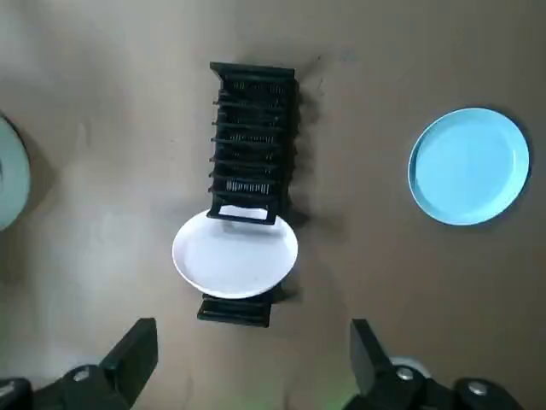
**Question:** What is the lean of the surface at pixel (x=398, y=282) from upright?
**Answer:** ~90 deg

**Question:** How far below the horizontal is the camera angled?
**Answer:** ~78 deg

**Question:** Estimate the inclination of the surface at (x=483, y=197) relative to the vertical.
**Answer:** ~87 deg

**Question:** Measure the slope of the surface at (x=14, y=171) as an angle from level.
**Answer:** ~82 deg

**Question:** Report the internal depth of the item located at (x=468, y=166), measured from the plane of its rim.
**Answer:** ~12 millimetres

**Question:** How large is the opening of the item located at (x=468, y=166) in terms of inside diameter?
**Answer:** ~171 millimetres

